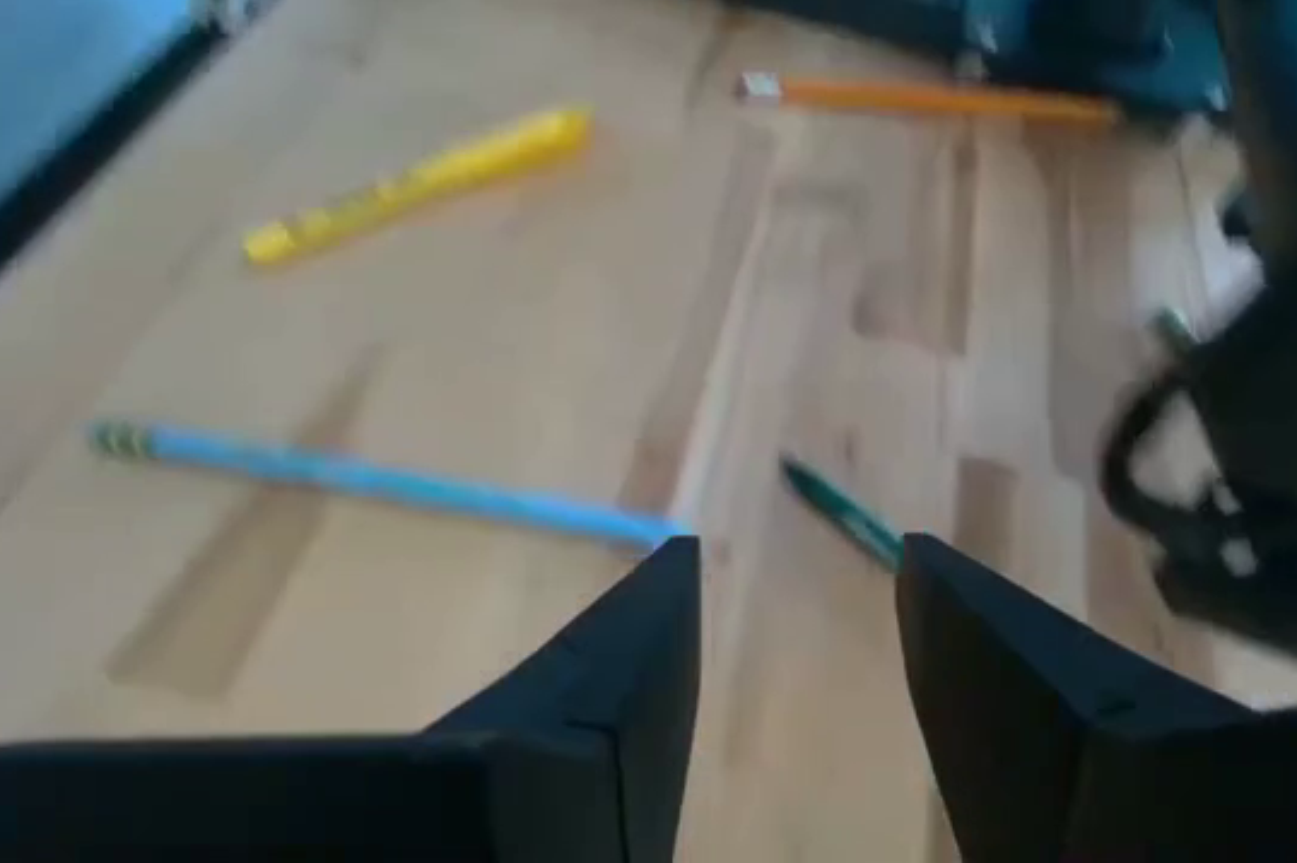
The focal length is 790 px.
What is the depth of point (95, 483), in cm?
21.7
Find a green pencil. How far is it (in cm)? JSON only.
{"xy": [820, 492], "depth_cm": 24.5}
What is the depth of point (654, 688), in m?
0.071
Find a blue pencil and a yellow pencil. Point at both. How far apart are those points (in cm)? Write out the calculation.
Blue pencil: at (177, 444), depth ≈ 22.2 cm
Yellow pencil: at (536, 141), depth ≈ 29.8 cm
Offset in the image plane ≈ 14.3 cm
Depth offset = 29.8 - 22.2 = 7.6 cm
Total distance = √(offset in the image plane² + depth offset²) = √(14.3² + 7.6²) = 16.2 cm
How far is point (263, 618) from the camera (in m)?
0.205
